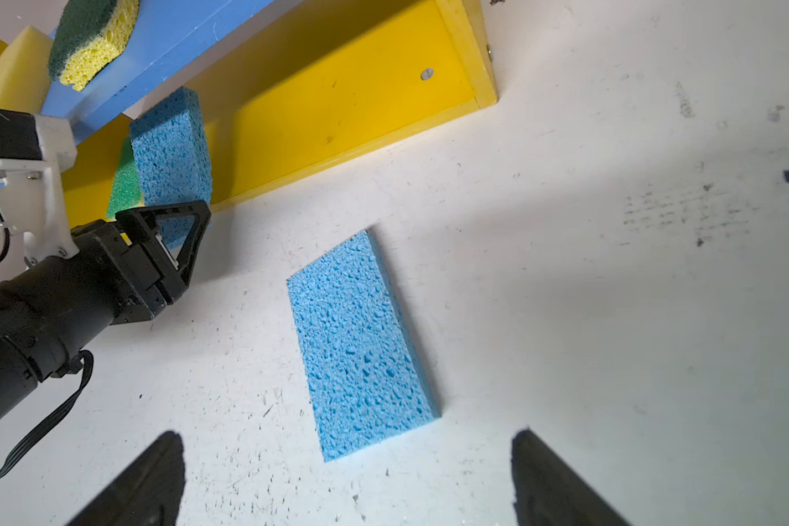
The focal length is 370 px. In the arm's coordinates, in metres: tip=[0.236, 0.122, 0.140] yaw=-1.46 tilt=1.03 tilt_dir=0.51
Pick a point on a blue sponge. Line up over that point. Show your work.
Blue sponge: pixel (369, 390)
Going straight down, the gripper lands at: (482, 435)
Gap right in the image: about -0.059 m
Gap up in the image: about 0.024 m
Image right, in the arm's axes = (cos(yaw), sin(yaw)) = (cos(-1.46), sin(-1.46)) = (0.111, -0.994)
Image up, in the arm's axes = (-sin(yaw), cos(yaw)) = (0.994, 0.111)
Move = gap right * image right + gap up * image up = -0.059 * (0.111, -0.994) + 0.024 * (0.994, 0.111) = (0.017, 0.061) m
Target = tip + move = (0.236, 0.122) + (0.017, 0.061) = (0.253, 0.183) m
Length of the move = sqrt(0.017^2 + 0.061^2) = 0.063 m
Lined up to begin with (within 0.02 m)? 0.063 >= 0.02, so no
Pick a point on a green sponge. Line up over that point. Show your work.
Green sponge: pixel (100, 14)
Going straight down, the gripper lands at: (482, 435)
Gap right in the image: about -0.161 m
Gap up in the image: about 0.233 m
Image right, in the arm's axes = (cos(yaw), sin(yaw)) = (cos(-1.46), sin(-1.46)) = (0.111, -0.994)
Image up, in the arm's axes = (-sin(yaw), cos(yaw)) = (0.994, 0.111)
Move = gap right * image right + gap up * image up = -0.161 * (0.111, -0.994) + 0.233 * (0.994, 0.111) = (0.214, 0.186) m
Target = tip + move = (0.236, 0.122) + (0.214, 0.186) = (0.450, 0.308) m
Length of the move = sqrt(0.214^2 + 0.186^2) = 0.284 m
Lined up to begin with (within 0.02 m)? 0.284 >= 0.02, so no
